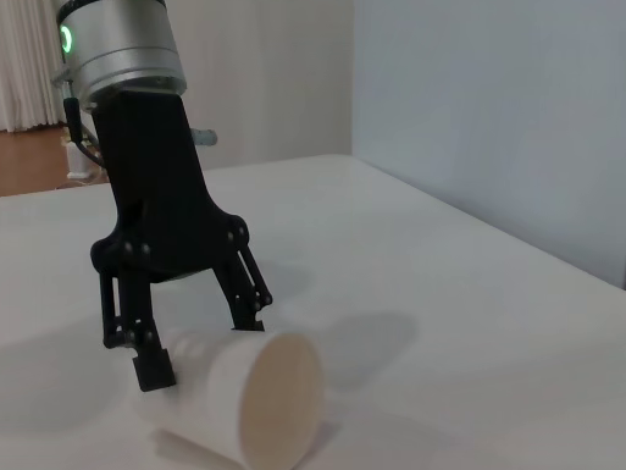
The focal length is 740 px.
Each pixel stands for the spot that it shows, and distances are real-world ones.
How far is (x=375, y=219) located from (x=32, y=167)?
7.772 ft

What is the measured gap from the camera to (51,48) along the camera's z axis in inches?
126.18

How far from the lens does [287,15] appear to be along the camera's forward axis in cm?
115.1

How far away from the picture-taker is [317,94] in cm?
110.5

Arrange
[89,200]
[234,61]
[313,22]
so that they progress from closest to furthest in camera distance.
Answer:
[89,200] → [313,22] → [234,61]

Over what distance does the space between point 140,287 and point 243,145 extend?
1.105 m

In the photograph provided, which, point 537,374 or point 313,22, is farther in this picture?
point 313,22

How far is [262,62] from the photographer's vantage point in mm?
1264

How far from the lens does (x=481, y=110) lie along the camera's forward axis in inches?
26.06

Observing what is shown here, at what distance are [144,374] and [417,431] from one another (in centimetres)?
15.0

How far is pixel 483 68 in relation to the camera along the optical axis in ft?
2.130

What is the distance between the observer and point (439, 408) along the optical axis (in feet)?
1.353

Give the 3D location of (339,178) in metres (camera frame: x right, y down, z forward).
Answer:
(0.029, -0.061, 0.797)

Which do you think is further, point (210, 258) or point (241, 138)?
point (241, 138)

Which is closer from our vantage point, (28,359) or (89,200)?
(28,359)

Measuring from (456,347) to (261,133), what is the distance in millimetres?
906

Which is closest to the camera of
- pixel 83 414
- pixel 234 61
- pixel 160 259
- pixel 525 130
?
pixel 160 259

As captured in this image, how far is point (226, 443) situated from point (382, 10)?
0.558 meters

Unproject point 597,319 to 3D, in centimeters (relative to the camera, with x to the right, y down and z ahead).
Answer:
(19.2, 5.7, 50.5)

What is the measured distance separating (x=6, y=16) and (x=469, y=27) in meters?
2.905

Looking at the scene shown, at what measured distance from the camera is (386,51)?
776 millimetres

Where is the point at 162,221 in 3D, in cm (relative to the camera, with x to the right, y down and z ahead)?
(-6.7, -0.6, 32.8)

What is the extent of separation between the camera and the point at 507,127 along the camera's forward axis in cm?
63.7
